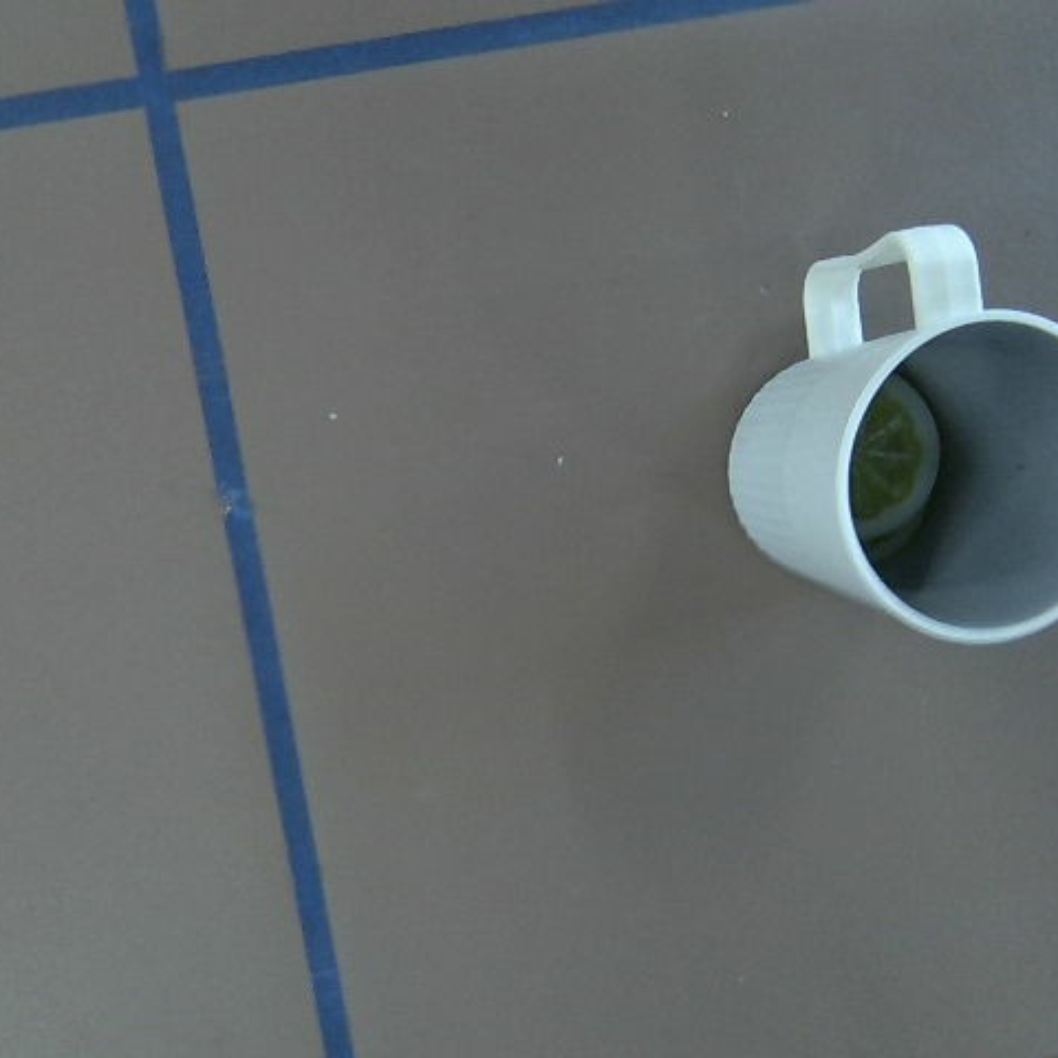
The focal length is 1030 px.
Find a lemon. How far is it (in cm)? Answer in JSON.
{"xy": [898, 439], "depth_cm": 34.2}
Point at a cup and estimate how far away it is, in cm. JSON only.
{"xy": [1019, 530], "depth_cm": 30.1}
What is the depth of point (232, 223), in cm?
33.6
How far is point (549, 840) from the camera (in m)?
0.361
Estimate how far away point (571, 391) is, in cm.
34.9
